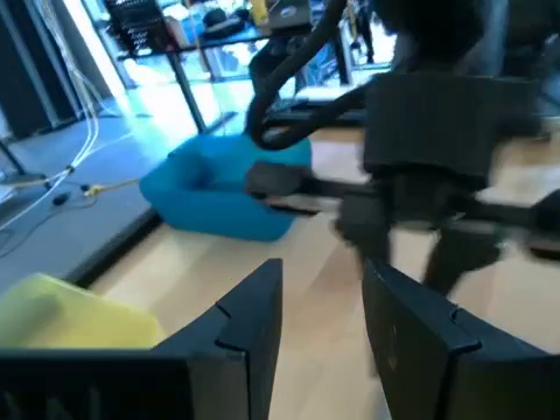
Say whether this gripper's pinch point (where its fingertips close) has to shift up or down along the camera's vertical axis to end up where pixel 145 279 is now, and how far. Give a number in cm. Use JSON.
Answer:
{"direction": "down", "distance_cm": 5.4}

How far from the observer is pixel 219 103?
11.305ft

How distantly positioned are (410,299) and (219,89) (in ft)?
12.697

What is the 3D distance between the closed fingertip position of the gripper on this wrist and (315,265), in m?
0.254

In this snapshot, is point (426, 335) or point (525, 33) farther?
point (525, 33)

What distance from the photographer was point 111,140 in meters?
3.591

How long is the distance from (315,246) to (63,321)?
25.4cm

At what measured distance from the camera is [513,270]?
11.57 inches

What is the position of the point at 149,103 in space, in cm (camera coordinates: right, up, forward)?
(-137.8, 113.3, 405.6)

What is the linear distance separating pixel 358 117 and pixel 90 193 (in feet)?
8.777

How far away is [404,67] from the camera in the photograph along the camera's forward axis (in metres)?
0.181

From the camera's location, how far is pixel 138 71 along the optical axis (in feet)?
13.554

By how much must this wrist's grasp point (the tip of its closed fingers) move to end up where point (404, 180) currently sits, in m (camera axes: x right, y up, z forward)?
(0.042, 0.034, 0.059)

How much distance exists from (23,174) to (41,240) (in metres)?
1.389

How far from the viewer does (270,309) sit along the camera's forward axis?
0.253 ft

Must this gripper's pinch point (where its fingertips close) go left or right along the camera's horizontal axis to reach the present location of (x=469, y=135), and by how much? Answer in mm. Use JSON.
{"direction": "right", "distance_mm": 54}

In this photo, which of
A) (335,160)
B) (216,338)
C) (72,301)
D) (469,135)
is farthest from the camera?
(335,160)

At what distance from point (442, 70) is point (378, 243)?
0.294 feet

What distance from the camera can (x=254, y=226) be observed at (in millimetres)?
395

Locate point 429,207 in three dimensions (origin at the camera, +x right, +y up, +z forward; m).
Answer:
(0.068, 0.001, 0.169)

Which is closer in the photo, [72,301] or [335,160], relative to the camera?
[72,301]

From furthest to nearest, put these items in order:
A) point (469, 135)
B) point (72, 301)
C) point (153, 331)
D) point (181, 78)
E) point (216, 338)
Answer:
point (181, 78), point (72, 301), point (153, 331), point (469, 135), point (216, 338)

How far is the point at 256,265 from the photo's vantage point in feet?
1.256

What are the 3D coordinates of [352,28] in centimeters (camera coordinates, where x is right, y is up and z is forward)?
(41.4, 102.7, 213.0)

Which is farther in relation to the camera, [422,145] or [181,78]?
[181,78]

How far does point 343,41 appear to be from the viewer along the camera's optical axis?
2070 mm

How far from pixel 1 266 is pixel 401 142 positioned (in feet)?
8.869
